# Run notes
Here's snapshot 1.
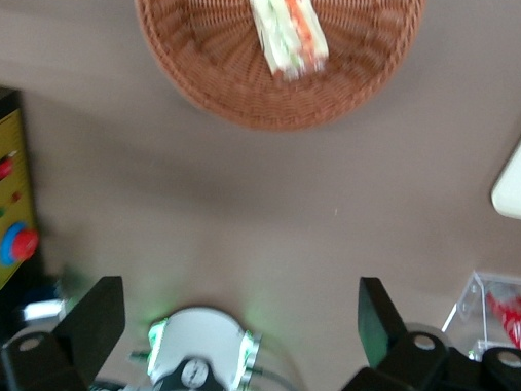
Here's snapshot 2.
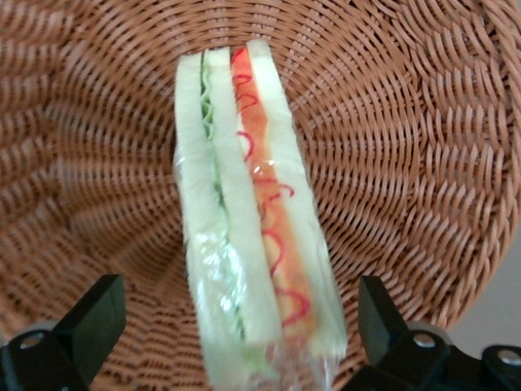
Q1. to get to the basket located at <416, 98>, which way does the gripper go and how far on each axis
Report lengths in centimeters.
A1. 9.5 cm to the right; 7.3 cm up; 7.9 cm forward

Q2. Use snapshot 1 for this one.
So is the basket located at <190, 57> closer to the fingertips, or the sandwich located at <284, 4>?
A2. the sandwich

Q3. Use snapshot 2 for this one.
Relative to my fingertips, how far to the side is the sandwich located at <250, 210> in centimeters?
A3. 0.3 cm to the right

